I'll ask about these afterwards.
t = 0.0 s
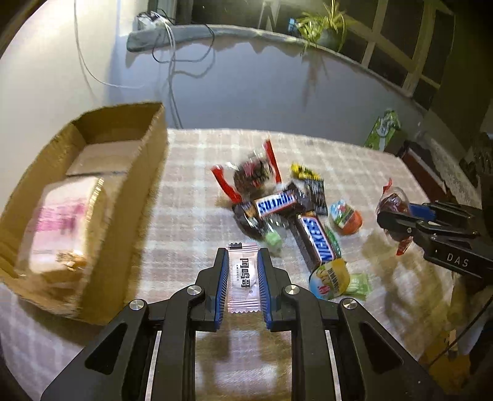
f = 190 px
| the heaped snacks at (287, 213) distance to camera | 18.5 cm |
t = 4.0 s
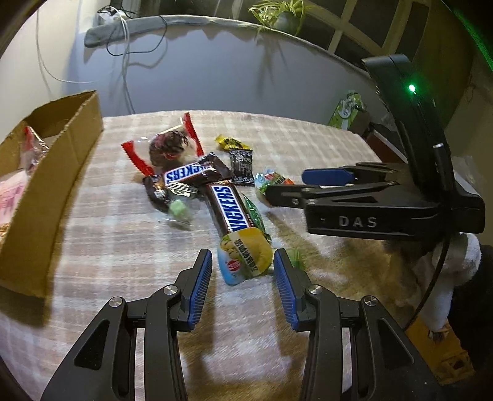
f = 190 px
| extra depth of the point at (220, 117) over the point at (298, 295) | 21.1 cm |
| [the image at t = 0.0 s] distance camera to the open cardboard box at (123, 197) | 11.9 cm |
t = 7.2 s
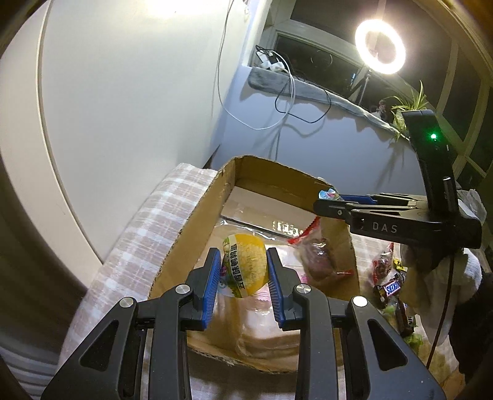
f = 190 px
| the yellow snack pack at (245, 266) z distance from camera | 10.5 cm |
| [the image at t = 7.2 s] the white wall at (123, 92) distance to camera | 13.4 cm |
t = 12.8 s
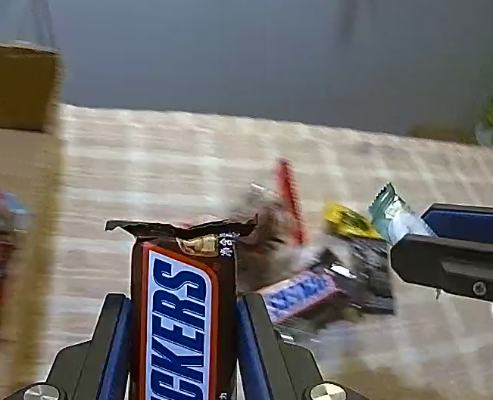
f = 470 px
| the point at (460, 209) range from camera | 17.5 cm |
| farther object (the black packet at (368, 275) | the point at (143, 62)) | the point at (143, 62) |
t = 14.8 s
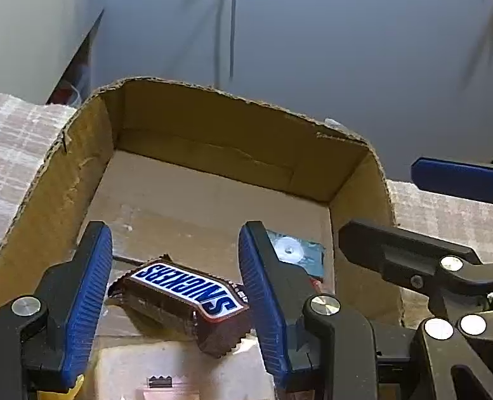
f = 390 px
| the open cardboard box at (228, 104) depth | 22.1 cm |
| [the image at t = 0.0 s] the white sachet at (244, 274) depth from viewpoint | 11.0 cm |
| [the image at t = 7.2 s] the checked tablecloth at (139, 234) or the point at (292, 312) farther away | the checked tablecloth at (139, 234) |
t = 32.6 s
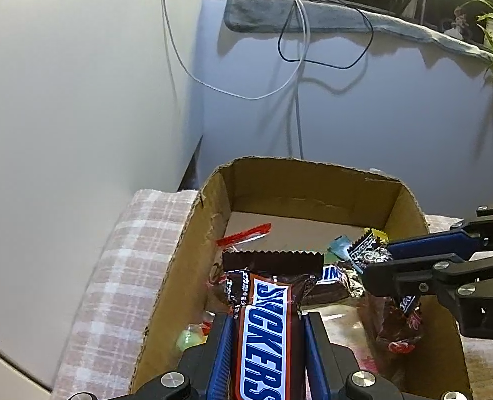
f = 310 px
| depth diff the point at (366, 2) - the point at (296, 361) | 74.4 cm |
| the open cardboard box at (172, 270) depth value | 17.6 cm |
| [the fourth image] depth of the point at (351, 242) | 29.2 cm |
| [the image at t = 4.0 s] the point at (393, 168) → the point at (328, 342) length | 15.1 cm |
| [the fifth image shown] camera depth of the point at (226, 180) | 25.9 cm |
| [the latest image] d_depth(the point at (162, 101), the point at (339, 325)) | 24.4 cm |
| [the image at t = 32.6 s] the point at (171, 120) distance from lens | 47.1 cm |
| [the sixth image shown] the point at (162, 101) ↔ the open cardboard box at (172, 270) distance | 31.0 cm |
